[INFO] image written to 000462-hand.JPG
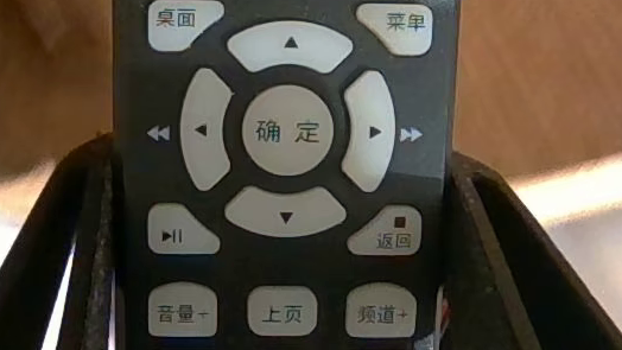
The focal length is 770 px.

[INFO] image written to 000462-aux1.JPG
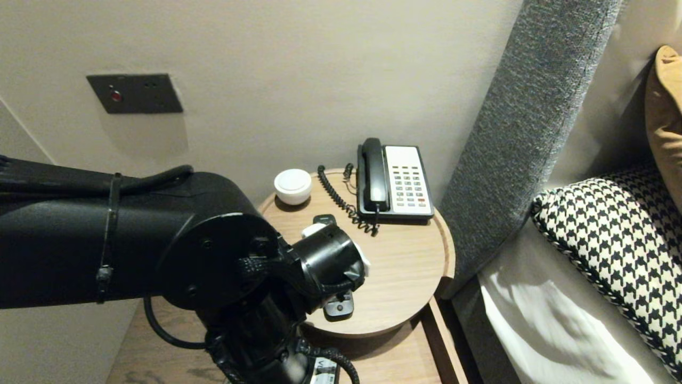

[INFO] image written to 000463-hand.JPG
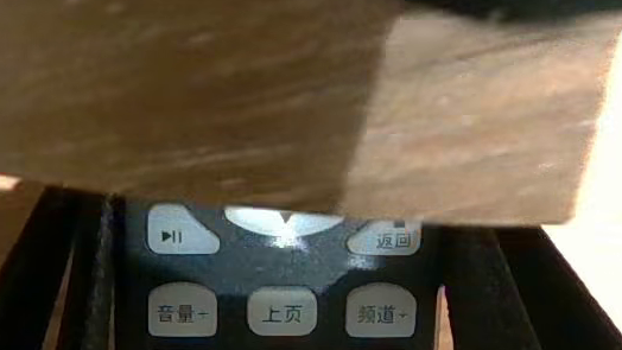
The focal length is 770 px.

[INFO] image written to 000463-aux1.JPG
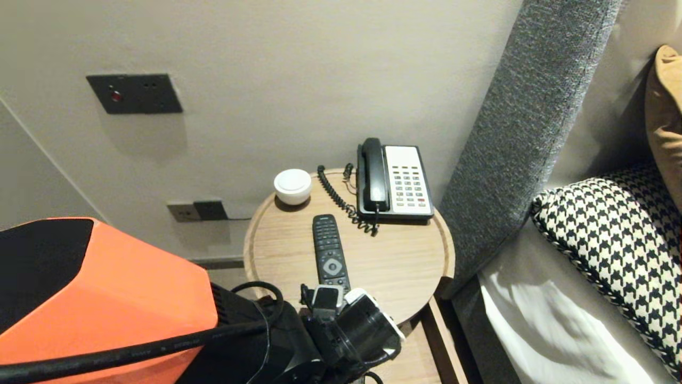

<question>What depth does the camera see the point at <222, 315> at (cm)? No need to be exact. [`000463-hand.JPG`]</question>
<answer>9 cm.</answer>
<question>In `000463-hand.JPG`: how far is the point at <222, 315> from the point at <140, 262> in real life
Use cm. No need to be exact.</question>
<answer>1 cm.</answer>
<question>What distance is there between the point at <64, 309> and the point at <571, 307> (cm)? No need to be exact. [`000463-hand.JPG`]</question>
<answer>5 cm.</answer>
